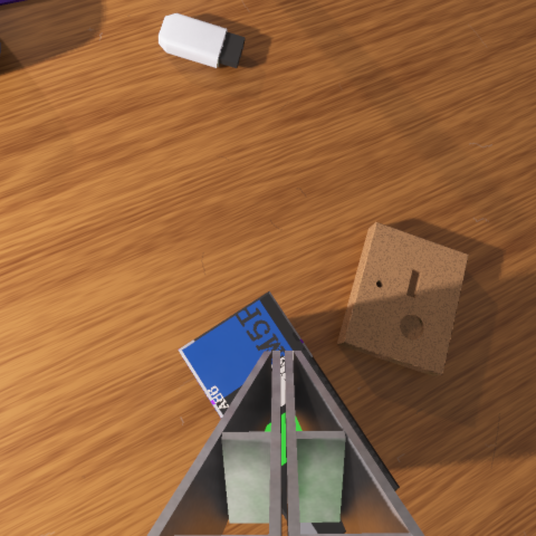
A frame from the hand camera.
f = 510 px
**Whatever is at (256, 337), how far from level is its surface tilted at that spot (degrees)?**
Approx. 0°.

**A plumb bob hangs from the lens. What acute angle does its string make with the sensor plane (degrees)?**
Approx. 75°.

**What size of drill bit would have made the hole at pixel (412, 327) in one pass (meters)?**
Approx. 0.015 m.

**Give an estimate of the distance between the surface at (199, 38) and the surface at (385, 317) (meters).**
Approx. 0.207 m.

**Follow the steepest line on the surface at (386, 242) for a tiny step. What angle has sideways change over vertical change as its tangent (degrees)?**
Approx. 90°.

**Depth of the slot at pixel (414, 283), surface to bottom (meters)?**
Approx. 0.004 m.

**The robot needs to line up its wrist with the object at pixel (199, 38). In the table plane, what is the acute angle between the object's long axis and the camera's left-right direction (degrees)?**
Approx. 14°.

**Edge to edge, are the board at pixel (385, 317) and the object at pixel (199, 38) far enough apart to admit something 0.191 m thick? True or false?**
False.

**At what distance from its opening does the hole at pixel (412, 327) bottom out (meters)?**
Approx. 0.003 m.

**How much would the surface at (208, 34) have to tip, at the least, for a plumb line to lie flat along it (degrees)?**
Approx. 90°.

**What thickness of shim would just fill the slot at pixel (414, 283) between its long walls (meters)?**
Approx. 0.006 m.

